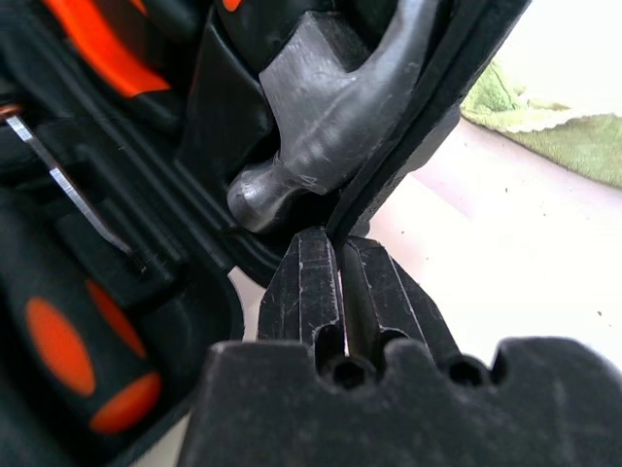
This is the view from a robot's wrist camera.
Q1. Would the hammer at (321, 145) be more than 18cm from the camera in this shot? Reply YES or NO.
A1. NO

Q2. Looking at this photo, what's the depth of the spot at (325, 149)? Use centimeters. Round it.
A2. I'd estimate 9cm.

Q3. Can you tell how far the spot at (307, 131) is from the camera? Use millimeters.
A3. Maybe 96mm.

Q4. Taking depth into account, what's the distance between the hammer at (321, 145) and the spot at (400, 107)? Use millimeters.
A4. Approximately 21mm.

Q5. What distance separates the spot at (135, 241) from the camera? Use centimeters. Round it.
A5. Somewhere near 15cm.

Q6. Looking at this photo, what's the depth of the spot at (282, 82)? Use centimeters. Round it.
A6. Its depth is about 10cm.

